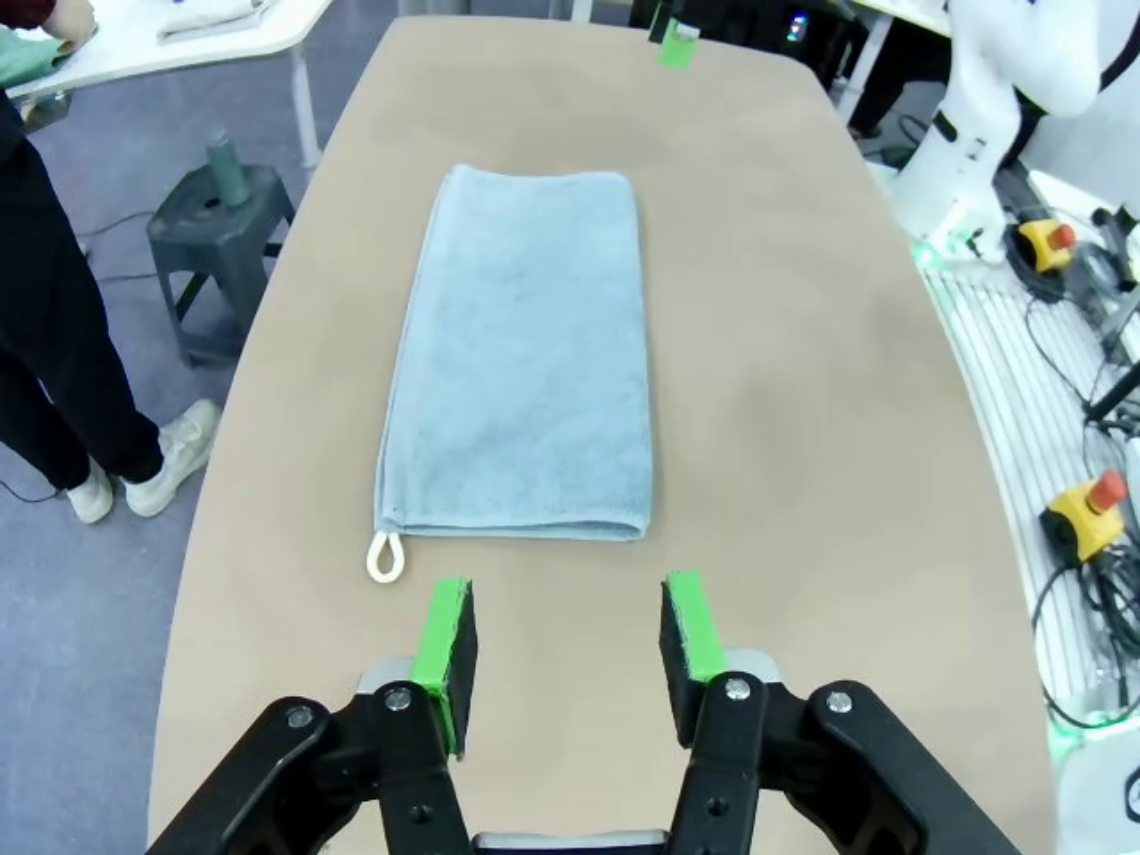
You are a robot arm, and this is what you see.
### How wide is the towel at pixel <522, 385>, so I know how far to open the claw (cm)?
Roughly 17.9 cm.

### What's the depth to the towel at pixel <522, 385> (cm)?
The camera is 44.5 cm from the towel at pixel <522, 385>.

